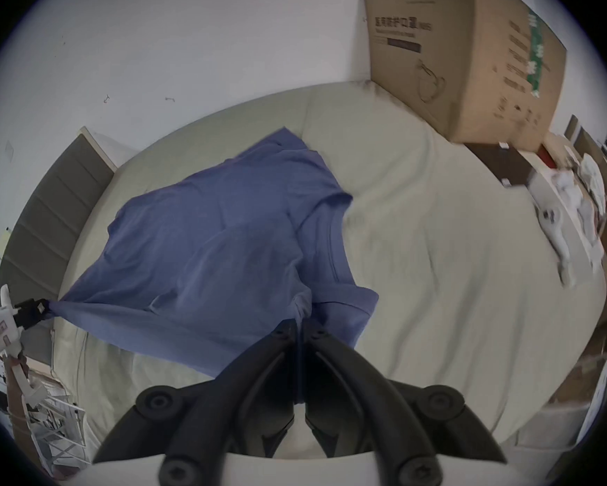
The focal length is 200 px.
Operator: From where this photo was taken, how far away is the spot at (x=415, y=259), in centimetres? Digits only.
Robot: 24
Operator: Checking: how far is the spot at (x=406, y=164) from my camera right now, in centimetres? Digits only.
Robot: 33
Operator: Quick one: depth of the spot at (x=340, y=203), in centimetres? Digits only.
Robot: 29
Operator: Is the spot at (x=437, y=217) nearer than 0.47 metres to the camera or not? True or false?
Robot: true
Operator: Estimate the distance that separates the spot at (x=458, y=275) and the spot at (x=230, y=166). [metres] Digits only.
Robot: 0.44
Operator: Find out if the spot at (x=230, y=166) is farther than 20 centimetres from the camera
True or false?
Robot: true
